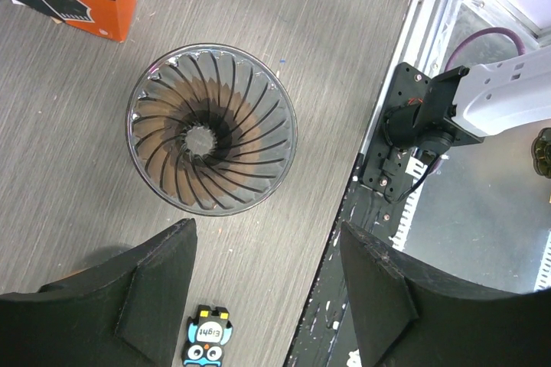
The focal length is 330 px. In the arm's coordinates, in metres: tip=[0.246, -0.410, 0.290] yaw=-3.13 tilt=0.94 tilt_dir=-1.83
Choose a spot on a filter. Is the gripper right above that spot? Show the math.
Filter: pixel (212, 126)
Where the gripper would land: (231, 215)
Gap right in the image ≈ -0.001 m
Gap up in the image ≈ 0.069 m
Image right, in the arm's axes = (cos(yaw), sin(yaw)) = (cos(-3.13), sin(-3.13)) = (-1.000, -0.012)
Image up, in the arm's axes = (-sin(yaw), cos(yaw)) = (0.012, -1.000)
Move = gap right × image right + gap up × image up = -0.001 × (-1.000, -0.012) + 0.069 × (0.012, -1.000) = (0.002, -0.069) m
New position = tip + move = (0.246, -0.410) + (0.002, -0.069) = (0.248, -0.479) m
Distance to move = √(0.002² + (-0.069)²) = 0.069 m
Lined up (within 0.02 m)? 0.069 ≥ 0.02, so no
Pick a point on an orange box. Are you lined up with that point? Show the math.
Orange box: pixel (102, 17)
Where the gripper would land: (231, 215)
Gap right in the image ≈ -0.095 m
Gap up in the image ≈ 0.184 m
Image right, in the arm's axes = (cos(yaw), sin(yaw)) = (cos(-3.13), sin(-3.13)) = (-1.000, -0.012)
Image up, in the arm's axes = (-sin(yaw), cos(yaw)) = (0.012, -1.000)
Move = gap right × image right + gap up × image up = -0.095 × (-1.000, -0.012) + 0.184 × (0.012, -1.000) = (0.097, -0.183) m
New position = tip + move = (0.246, -0.410) + (0.097, -0.183) = (0.343, -0.593) m
Distance to move = √(0.097² + (-0.183)²) = 0.207 m
Lined up (within 0.02 m)? 0.207 ≥ 0.02, so no
